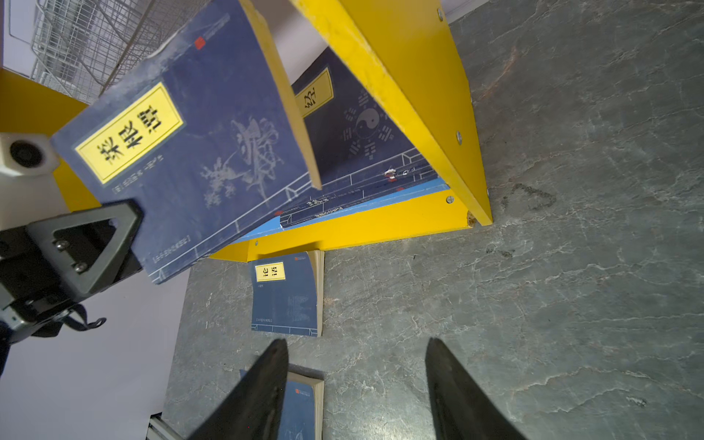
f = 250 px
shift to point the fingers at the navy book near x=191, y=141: Left 114 millimetres, up 53 millimetres
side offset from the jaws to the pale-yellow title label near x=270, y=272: Left 168 millimetres
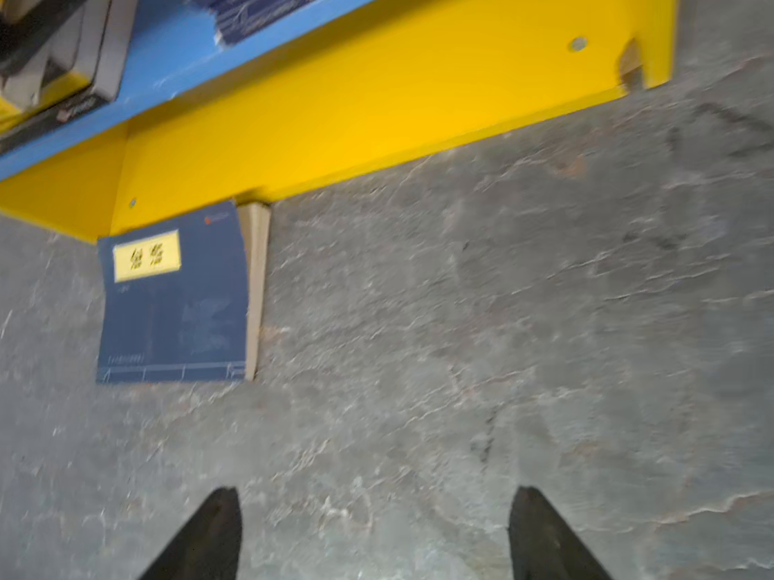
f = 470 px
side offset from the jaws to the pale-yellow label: Left 199 millimetres
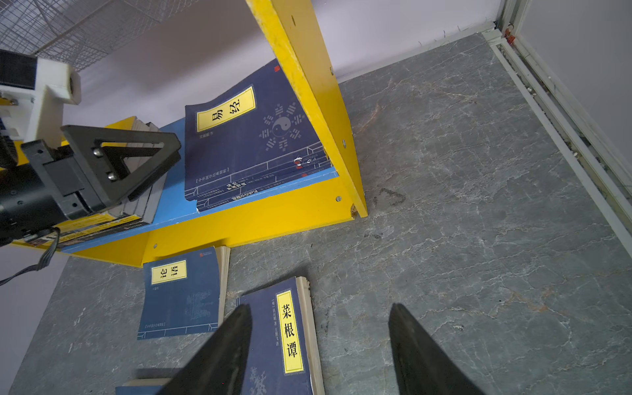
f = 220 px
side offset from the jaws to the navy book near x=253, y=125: Left 75 millimetres
